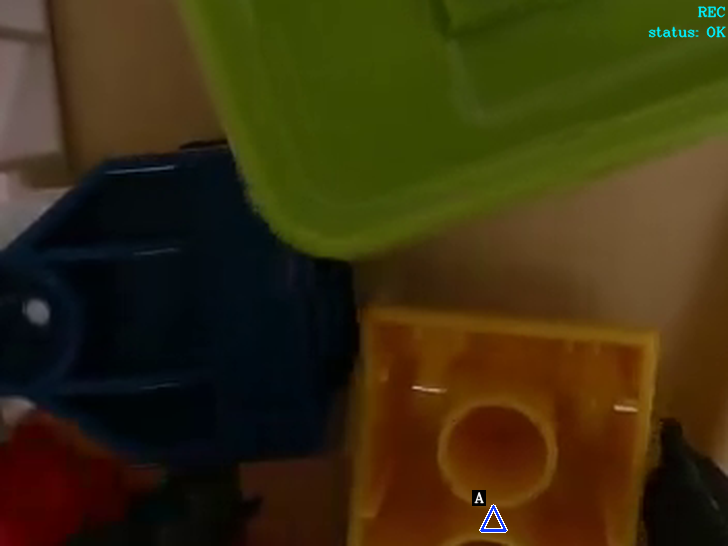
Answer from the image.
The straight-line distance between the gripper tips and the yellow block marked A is 9 mm.
